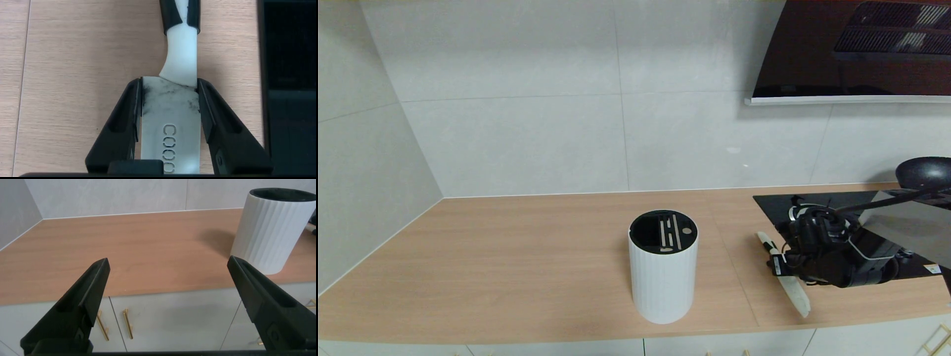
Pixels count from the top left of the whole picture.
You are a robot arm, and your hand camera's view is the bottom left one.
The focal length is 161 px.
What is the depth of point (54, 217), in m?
0.864
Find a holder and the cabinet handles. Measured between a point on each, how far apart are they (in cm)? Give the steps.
Holder: pixel (271, 228), depth ~ 38.0 cm
Cabinet handles: pixel (127, 323), depth ~ 48.7 cm
Gap in the image plane ~ 45.2 cm
Depth gap = 48.7 - 38.0 = 10.7 cm
Straight-line distance = sqrt(gap in the image plane**2 + depth gap**2) = sqrt(45.2**2 + 10.7**2) = 46.4 cm
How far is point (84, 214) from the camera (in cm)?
87.1
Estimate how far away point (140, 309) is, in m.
0.475
